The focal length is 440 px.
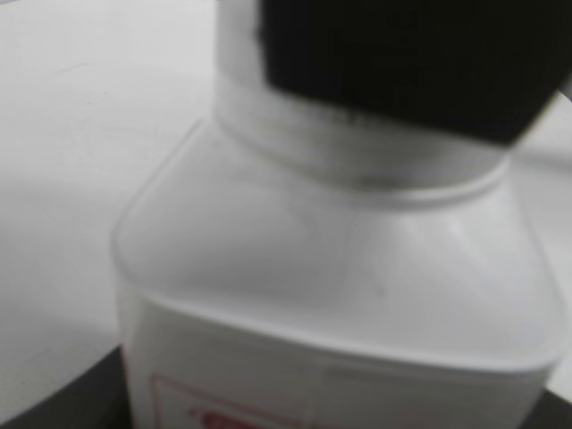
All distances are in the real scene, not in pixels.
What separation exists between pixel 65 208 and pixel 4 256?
0.110ft

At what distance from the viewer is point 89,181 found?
220 mm

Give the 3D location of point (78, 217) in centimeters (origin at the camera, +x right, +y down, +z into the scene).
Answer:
(-9.4, 0.8, 20.0)

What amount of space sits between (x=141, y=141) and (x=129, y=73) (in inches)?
3.52

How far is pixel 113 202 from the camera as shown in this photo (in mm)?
213

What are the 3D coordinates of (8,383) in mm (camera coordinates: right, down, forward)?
(-88, 58, 140)

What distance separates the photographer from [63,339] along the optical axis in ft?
0.50

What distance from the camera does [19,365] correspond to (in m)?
0.14

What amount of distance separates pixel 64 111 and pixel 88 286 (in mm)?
139

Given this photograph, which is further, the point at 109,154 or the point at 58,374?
the point at 109,154

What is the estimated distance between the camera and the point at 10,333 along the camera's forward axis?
15.3 cm

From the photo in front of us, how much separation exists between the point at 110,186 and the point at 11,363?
0.318 ft

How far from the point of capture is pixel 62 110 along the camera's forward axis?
0.27 meters

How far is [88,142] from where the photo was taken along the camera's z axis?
24.5 centimetres

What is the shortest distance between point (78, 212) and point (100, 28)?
0.24 metres

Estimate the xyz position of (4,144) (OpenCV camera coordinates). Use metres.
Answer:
(-0.149, -0.029, 0.235)

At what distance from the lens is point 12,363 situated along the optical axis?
0.14m

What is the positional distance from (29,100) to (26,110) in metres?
0.01

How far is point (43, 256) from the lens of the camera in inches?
7.08
